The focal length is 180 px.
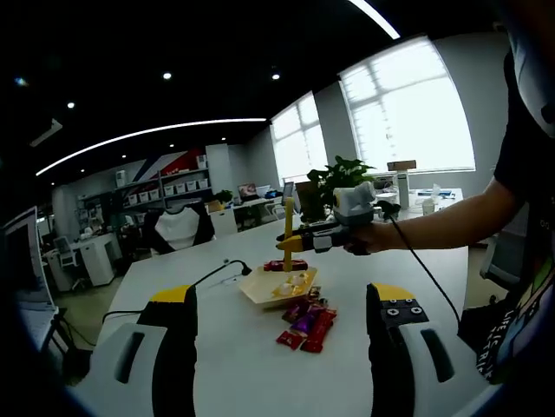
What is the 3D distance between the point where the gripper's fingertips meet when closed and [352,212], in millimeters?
215

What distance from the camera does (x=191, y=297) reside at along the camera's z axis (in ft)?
0.309

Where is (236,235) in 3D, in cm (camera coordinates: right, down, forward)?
(-28.5, 18.1, 109.1)

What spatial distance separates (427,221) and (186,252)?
1.028 metres

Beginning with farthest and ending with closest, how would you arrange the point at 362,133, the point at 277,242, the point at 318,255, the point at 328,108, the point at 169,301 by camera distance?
the point at 328,108 > the point at 362,133 > the point at 277,242 > the point at 318,255 > the point at 169,301

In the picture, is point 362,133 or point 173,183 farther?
point 173,183

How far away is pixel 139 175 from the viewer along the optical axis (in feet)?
12.450

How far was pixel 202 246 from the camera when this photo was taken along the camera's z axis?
3.159 feet

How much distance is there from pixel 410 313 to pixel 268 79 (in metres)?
3.453

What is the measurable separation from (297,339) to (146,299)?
49.4 centimetres

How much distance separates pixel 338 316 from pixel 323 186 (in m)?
0.776

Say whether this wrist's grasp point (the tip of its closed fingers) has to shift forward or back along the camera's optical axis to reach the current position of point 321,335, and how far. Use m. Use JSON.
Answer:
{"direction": "forward", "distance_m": 0.127}

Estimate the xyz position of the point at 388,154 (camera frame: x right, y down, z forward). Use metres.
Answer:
(1.419, -0.696, 2.064)

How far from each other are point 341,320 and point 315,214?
0.860m

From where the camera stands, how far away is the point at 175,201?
4142 mm

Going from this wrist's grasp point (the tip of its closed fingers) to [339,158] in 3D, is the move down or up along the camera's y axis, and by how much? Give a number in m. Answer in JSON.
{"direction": "up", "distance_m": 0.316}

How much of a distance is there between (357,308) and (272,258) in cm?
40.8

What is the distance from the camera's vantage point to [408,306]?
67 mm

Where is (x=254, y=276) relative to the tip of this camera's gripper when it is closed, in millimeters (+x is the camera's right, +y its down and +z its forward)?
(-79, 152, 372)

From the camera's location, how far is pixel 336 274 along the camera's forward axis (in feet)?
1.543

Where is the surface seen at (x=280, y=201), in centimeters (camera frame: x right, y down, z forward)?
(-3.6, -7.8, 319.2)

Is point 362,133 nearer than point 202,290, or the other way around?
point 202,290

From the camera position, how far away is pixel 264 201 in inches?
123.17

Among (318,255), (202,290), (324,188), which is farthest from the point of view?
(324,188)

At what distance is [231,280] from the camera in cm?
53.5

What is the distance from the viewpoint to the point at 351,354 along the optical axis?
201mm

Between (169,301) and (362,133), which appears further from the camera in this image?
(362,133)
